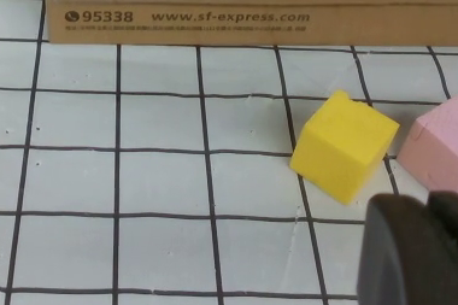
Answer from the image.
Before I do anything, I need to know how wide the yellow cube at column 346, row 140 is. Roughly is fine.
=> Approximately 4 centimetres.
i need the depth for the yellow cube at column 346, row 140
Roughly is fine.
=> Approximately 37 centimetres.
